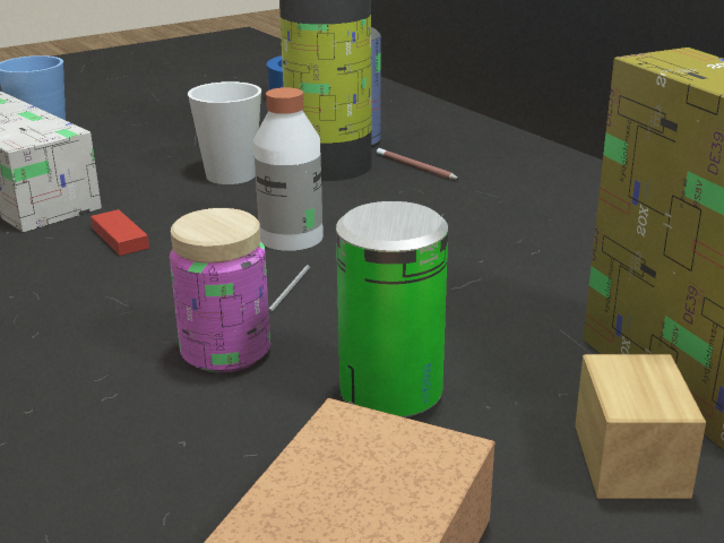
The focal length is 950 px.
* **the block @ 120,232 depth value:** 81 cm
* **distance from camera to the jar @ 220,289:** 60 cm
* **the pen @ 416,164 depth (from camera):** 97 cm
* **which farther the point at 584,522 or the point at 239,364:** the point at 239,364
* **the point at 646,2 or the bottle @ 287,174 farther away:** the point at 646,2
* **camera range to the point at 298,175:** 78 cm
* **spatial distance the jar @ 220,289 to the block @ 120,232:** 24 cm
* **sensor-to-point at 227,231 distance:** 61 cm
